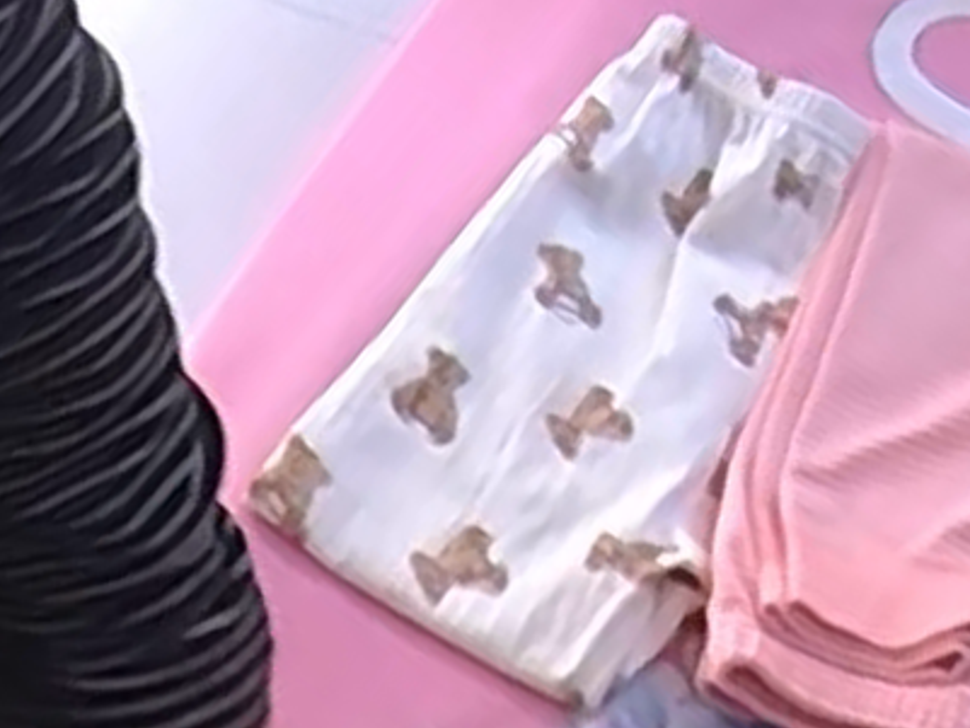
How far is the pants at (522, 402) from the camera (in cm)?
68.0
